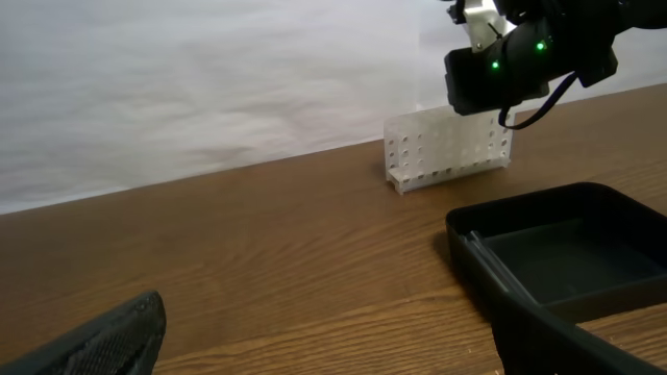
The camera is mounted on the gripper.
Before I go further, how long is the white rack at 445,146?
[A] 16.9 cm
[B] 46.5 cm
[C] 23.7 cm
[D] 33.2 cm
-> A
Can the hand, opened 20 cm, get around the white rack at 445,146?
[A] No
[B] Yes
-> B
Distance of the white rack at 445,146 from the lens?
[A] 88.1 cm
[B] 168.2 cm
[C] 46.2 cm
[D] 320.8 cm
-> C
